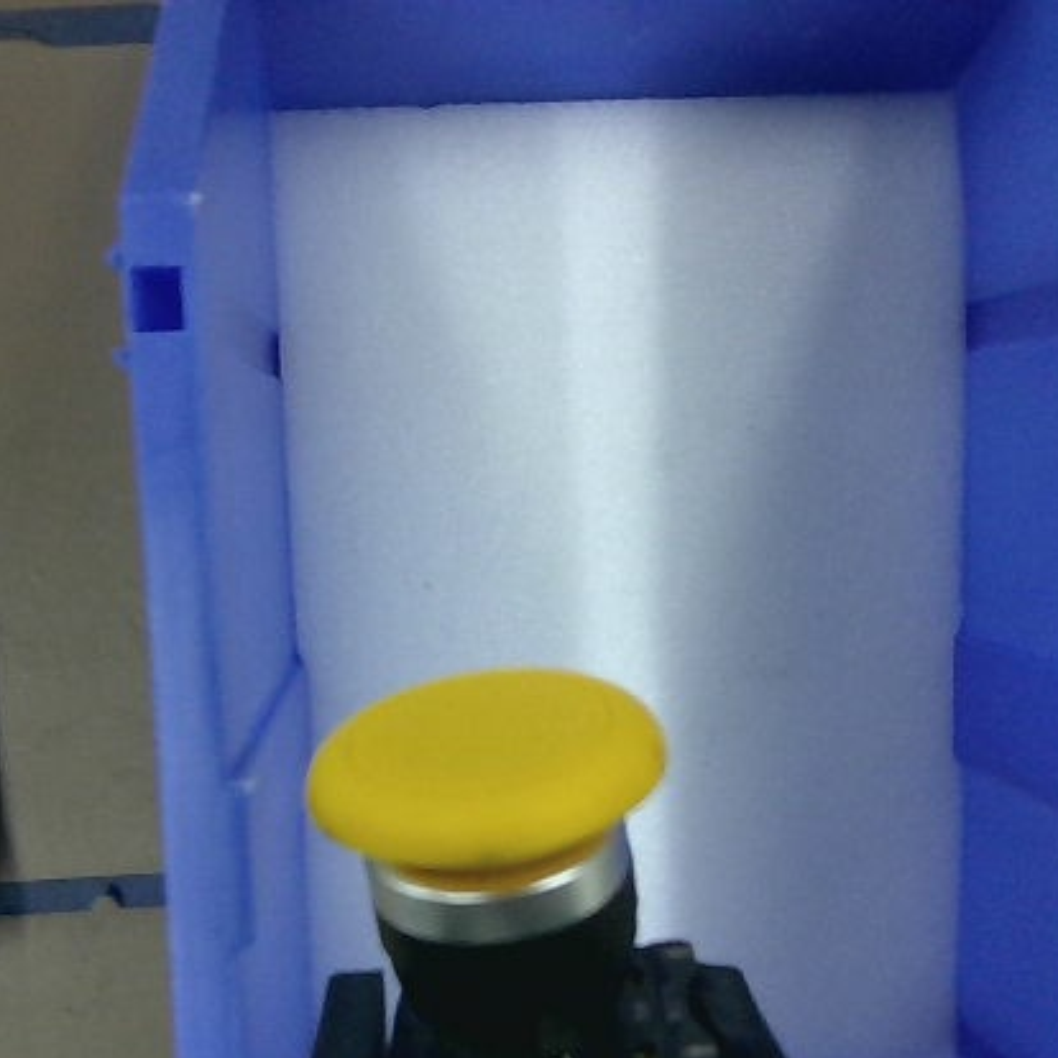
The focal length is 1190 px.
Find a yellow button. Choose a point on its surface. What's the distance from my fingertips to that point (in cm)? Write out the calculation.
Where the fingertips would meet: pixel (532, 1044), depth ≈ 16.0 cm
Yellow button: pixel (476, 773), depth ≈ 13.8 cm
Ahead = object depth - fingertip depth = 13.8 - 16.0 = -2.2 cm
Right of the fingertips ≈ -0.8 cm
Down from the fingertips ≈ -4.0 cm
Straight-line distance = sqrt(ahead^2 + right^2 + down^2) = sqrt((-2.2)^2 + (-0.8)^2 + (-4.0)^2) = 4.6 cm
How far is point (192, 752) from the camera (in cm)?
19.7
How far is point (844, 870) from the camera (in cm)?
31.8
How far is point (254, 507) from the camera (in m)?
0.242
